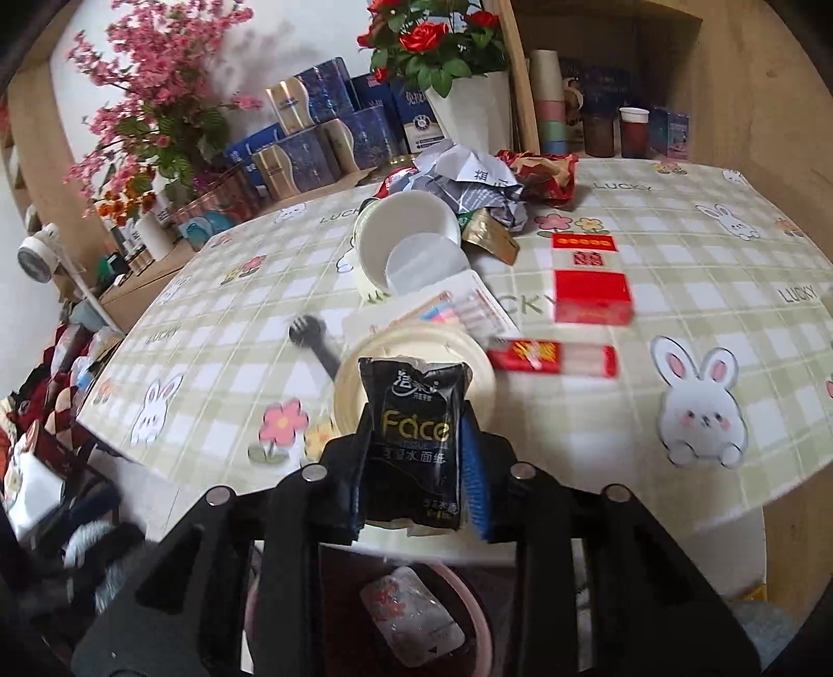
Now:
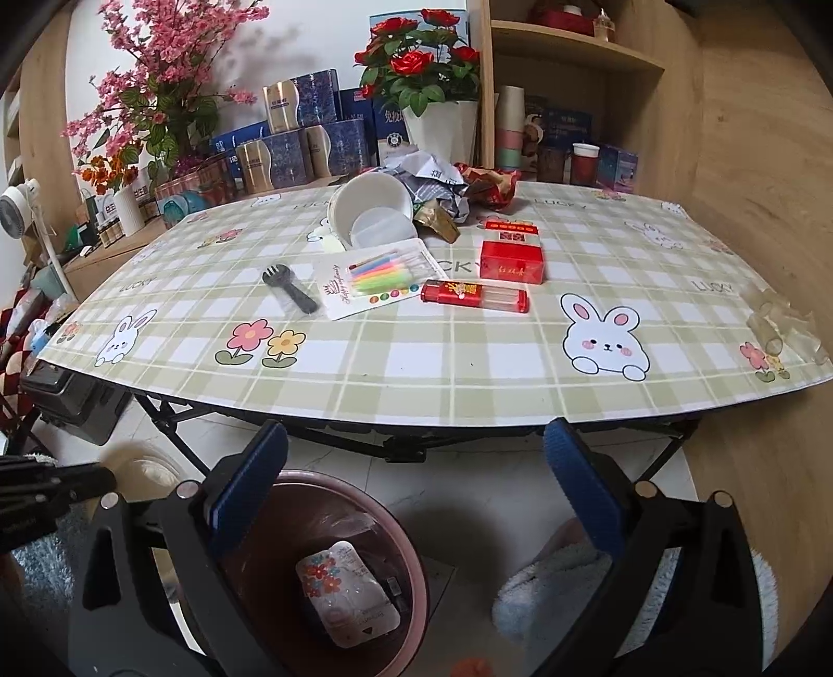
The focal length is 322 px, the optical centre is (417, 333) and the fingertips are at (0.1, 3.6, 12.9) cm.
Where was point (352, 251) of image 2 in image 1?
[390, 300]
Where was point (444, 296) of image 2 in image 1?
[514, 364]
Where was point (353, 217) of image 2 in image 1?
[386, 252]
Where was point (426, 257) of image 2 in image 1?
[483, 297]
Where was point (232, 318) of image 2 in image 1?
[261, 396]
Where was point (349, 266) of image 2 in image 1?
[389, 324]
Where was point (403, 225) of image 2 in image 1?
[449, 256]
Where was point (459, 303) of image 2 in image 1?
[533, 373]
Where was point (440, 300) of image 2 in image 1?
[509, 370]
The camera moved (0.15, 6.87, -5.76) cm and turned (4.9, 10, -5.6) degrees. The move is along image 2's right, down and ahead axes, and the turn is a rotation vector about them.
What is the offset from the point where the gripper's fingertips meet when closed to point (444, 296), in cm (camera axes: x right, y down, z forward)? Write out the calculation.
Same point in image 1: (514, 364)
Lens distortion: small
With the camera's turn undone = (514, 364) rotated by (-4.9, -10, 5.6) degrees = (451, 397)
Parallax in y = 397 - 296 = 101 px
Pixels from centre = 397 - 333 = 64 px
Depth = (focal length * move down - pixels from centre * move ahead) / parallax = (322 * 6.87 - 64 * (-5.76)) / 101 = (2212.14 - (-368.64)) / 101 = 2580.78 / 101 = 25.6 cm
Right of the camera = (x - centre x) * depth / focal length = (444 - 417) * 25.6 / 322 = 2.1 cm
Down from the camera = (y - centre y) * depth / focal length = (296 - 333) * 25.6 / 322 = -2.9 cm
From the fingertips = (right, down, depth) - fingertips = (2.1, -2.9, 25.6) - (0.1, 3.6, 12.9) = (2.0, -6.5, 12.7) cm
Between the fingers? no
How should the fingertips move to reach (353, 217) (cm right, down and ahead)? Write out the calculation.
Same point in image 1: (386, 252)
Lens distortion: too large to triangulate
Estimated depth: about 30.1 cm
Right of the camera: about -6.3 cm
Down from the camera: about -11.5 cm
From the fingertips = (right, down, depth) - fingertips = (-6.3, -11.5, 30.1) - (0.1, 3.6, 12.9) = (-6.4, -15.1, 17.2) cm
Between the fingers? no
